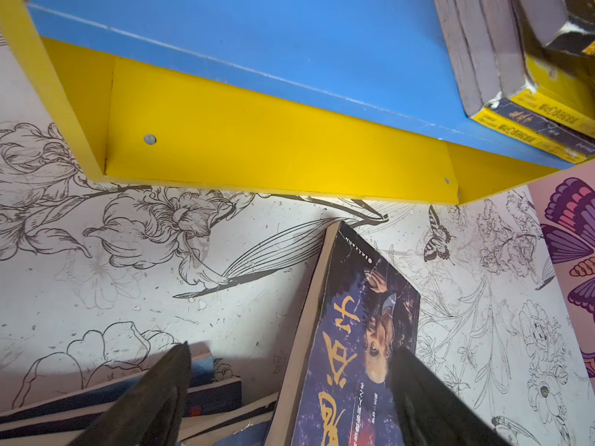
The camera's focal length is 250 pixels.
In this image, the point at (473, 254) is behind the portrait seen at (379, 349) by roughly 6.6 inches.
In this image, the point at (581, 231) is behind the point at (478, 119) by roughly 13.2 inches.
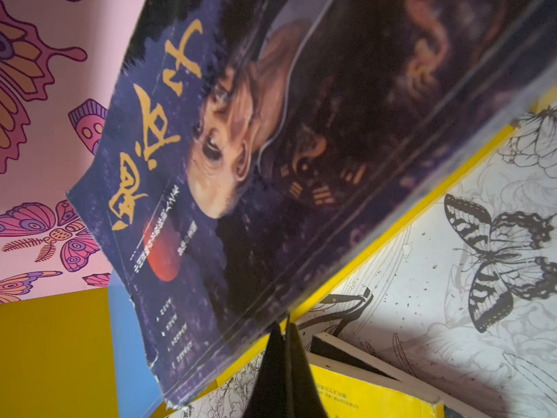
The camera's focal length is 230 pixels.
In this image, the point at (89, 38) is behind the point at (501, 207) by roughly 3.7 inches.
In this image, the point at (207, 310) is behind the dark portrait book seen at (244, 163) by roughly 0.9 inches.
